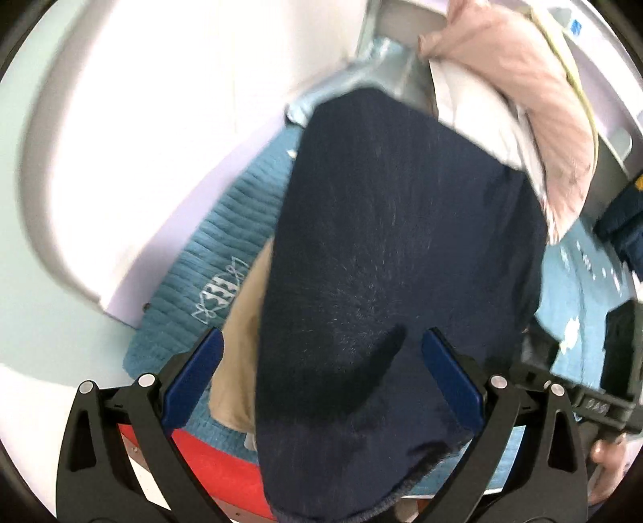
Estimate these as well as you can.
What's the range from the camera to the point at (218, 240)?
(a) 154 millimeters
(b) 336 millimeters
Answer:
(b) 336 millimeters
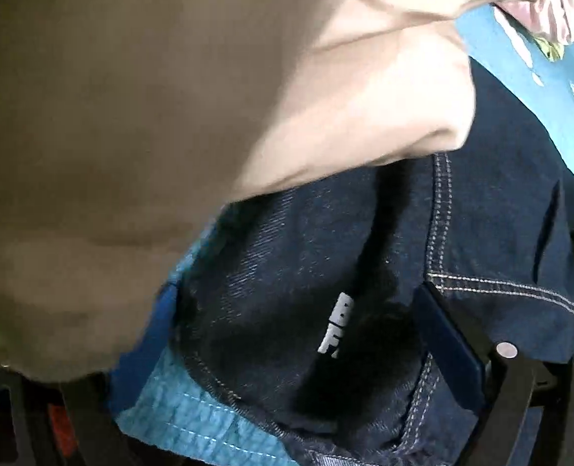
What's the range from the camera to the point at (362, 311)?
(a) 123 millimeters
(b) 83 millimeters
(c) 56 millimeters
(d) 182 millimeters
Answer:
(a) 123 millimeters
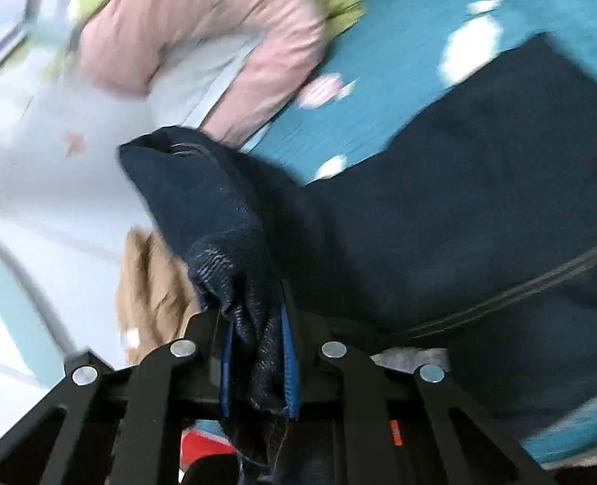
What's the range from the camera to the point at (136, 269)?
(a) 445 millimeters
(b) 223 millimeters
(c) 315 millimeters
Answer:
(a) 445 millimeters
